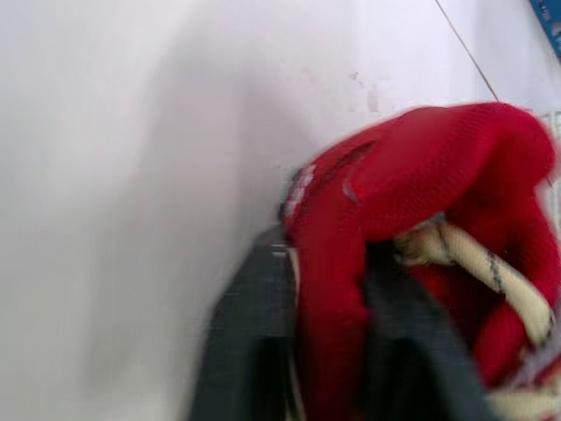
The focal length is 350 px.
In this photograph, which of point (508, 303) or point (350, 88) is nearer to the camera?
point (508, 303)

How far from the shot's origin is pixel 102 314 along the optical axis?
8.3cm

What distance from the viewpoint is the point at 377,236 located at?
66 millimetres

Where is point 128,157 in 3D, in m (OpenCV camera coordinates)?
(-0.042, -0.013, 0.094)

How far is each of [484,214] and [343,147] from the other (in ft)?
0.113

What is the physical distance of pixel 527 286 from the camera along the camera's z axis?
66mm

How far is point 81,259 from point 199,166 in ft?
0.131

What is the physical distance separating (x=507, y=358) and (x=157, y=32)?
121 millimetres

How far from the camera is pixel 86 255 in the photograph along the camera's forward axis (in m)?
0.084

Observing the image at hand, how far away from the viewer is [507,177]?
0.068 metres

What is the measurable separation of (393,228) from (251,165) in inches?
2.39

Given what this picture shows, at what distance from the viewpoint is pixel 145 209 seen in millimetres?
93

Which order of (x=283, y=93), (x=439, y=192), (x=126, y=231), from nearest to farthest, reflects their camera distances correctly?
(x=439, y=192) < (x=126, y=231) < (x=283, y=93)

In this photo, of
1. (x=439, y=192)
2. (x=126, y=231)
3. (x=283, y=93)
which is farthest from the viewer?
(x=283, y=93)

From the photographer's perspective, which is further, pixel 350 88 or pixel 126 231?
pixel 350 88

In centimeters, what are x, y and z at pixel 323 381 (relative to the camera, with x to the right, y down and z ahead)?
(0.7, 3.0, 6.0)

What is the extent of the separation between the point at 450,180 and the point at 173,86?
3.21 inches

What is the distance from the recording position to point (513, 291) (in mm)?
66

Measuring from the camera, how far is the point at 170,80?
10.5 centimetres

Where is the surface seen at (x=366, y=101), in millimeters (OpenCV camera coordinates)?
(39, -48, 159)

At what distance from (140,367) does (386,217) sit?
0.231 feet

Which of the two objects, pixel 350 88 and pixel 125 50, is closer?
pixel 125 50

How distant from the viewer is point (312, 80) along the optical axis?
0.458 feet
